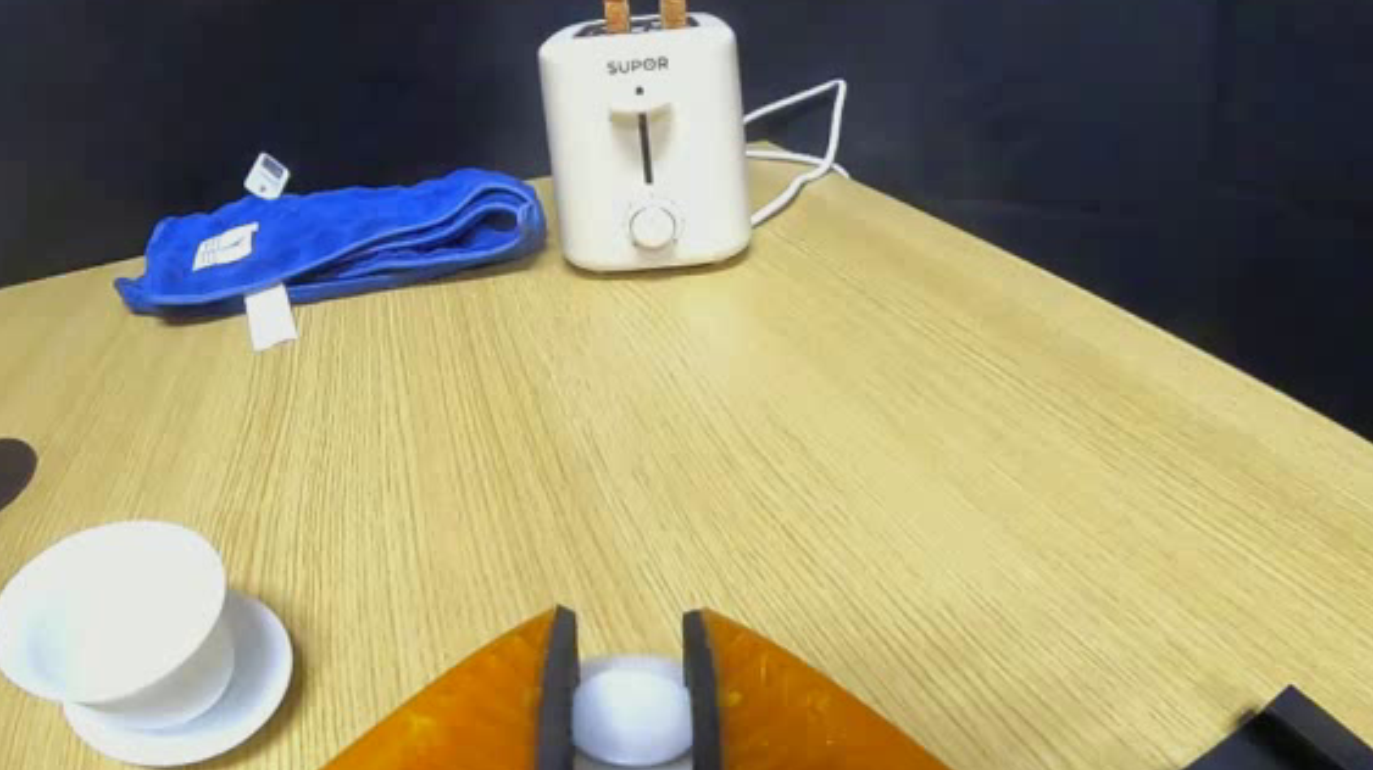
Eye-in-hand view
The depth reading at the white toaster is 495 millimeters.
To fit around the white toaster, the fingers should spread 129 millimeters.
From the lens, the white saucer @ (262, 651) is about 203 millimeters away.
